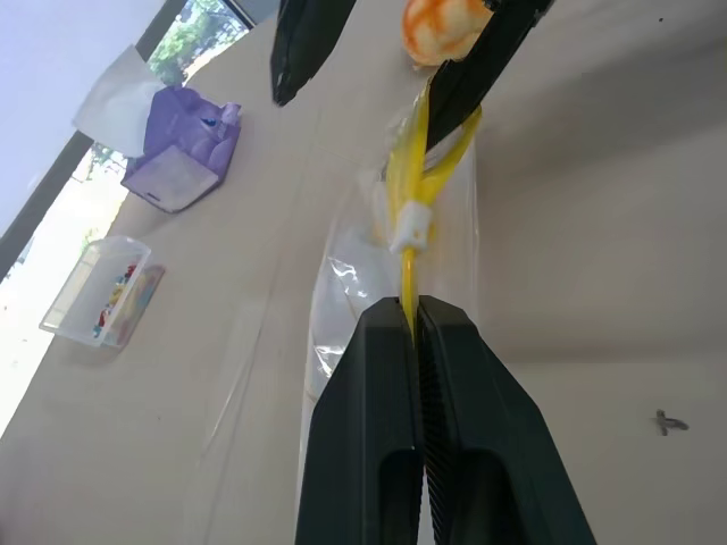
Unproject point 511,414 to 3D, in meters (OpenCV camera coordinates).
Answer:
(0.021, 0.020, 0.064)

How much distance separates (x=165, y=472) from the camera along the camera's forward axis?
0.27 m

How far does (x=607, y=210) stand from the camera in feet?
0.60

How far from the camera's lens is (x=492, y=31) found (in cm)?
13.5

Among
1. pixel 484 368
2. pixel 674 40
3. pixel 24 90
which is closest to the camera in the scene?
pixel 484 368

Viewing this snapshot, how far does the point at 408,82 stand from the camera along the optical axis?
31.1 centimetres

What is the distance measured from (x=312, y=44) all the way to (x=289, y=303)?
0.16 metres

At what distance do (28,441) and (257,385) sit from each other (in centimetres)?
28.9

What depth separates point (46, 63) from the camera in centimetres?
68.7

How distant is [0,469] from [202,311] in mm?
263

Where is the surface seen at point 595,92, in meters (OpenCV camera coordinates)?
(0.110, -0.089, 0.211)

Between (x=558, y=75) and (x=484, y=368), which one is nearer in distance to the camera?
(x=484, y=368)

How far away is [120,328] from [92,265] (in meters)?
0.09

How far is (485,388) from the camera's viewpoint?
0.221ft

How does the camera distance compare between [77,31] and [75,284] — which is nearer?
[75,284]

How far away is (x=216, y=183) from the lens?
416 mm

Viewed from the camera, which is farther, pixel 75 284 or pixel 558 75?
pixel 75 284

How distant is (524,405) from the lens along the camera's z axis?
0.07m

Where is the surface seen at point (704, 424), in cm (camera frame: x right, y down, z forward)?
(10.3, 4.4, 13.4)

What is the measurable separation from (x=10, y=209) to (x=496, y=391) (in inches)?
30.61

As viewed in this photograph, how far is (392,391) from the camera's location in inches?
2.65

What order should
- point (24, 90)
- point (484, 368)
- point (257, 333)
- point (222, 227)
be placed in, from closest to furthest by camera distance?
point (484, 368) → point (257, 333) → point (222, 227) → point (24, 90)

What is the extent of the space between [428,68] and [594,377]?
9.26 inches
